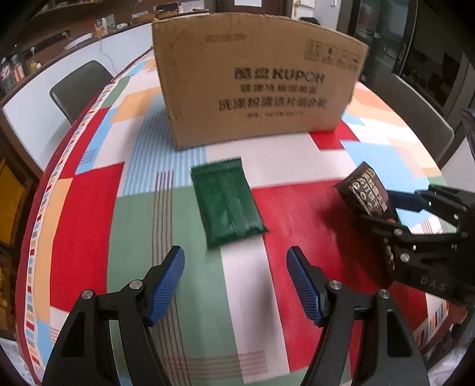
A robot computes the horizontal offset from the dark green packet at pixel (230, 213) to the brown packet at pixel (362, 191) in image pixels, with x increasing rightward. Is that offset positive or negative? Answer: Positive.
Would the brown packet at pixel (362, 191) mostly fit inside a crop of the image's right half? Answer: Yes.
